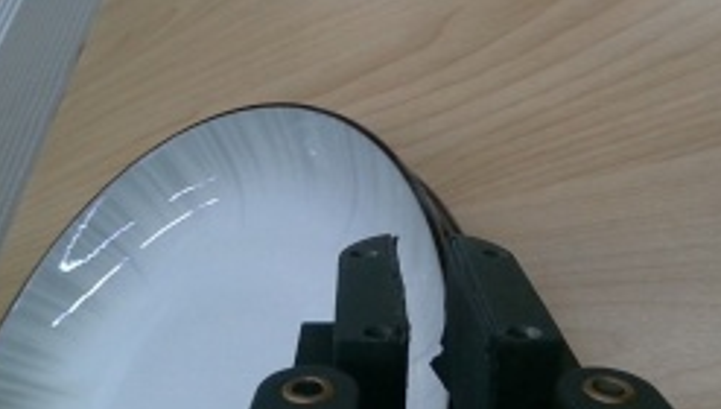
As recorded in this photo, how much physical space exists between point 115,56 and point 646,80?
323mm

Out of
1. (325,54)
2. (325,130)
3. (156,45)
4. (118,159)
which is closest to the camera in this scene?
(325,130)

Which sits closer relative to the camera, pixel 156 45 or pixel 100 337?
pixel 100 337

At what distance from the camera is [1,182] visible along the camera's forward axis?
0.404 metres

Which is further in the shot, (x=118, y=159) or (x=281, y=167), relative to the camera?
(x=118, y=159)

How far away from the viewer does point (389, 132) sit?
0.740 ft

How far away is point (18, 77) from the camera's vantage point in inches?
19.01

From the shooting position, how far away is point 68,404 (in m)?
0.209

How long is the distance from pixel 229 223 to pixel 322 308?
0.049 metres

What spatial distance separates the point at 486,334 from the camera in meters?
0.076

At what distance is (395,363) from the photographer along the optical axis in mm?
75

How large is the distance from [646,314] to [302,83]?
17.3 cm

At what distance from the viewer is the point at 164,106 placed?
330 mm

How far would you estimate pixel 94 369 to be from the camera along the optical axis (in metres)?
0.213

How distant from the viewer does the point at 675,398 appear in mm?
134

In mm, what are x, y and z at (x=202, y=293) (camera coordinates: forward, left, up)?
(205, 51, -29)

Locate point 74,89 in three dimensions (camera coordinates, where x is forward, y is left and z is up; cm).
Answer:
(41.2, 18.2, 7.3)

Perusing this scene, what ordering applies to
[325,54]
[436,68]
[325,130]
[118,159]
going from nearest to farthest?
1. [325,130]
2. [436,68]
3. [325,54]
4. [118,159]

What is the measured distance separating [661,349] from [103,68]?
364 mm

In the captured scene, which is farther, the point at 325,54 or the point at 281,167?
the point at 325,54

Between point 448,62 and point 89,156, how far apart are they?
220 millimetres

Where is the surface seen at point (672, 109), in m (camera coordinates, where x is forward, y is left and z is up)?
(0.169, -0.083, 0.025)
